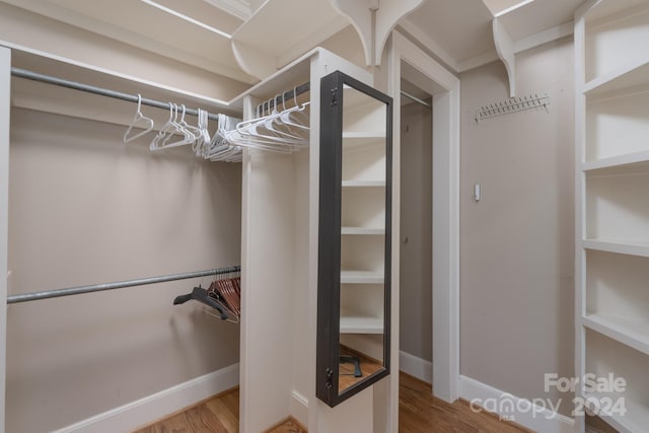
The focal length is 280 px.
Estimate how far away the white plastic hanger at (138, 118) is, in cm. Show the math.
Opposite edges: (140, 94), (123, 142)
Real size ≈ 30.3 cm
Size in the image = √((140 - 123)² + (142 - 94)²) = 51 px
Distance = focal length × real size / size in the image = 280 × 30.3 / 51 = 166.4 cm
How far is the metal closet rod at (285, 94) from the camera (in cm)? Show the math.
Opposite edges: (257, 107), (310, 85)
Real size ≈ 28.1 cm
Size in the image = √((310 - 257)² + (107 - 85)²) = 57 px
Distance = focal length × real size / size in the image = 280 × 28.1 / 57 = 138.0 cm
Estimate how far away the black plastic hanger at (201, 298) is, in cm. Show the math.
Opposite edges: (173, 300), (229, 317)
Real size ≈ 35.8 cm
Size in the image = √((229 - 173)² + (317 - 300)²) = 59 px
Distance = focal length × real size / size in the image = 280 × 35.8 / 59 = 169.9 cm
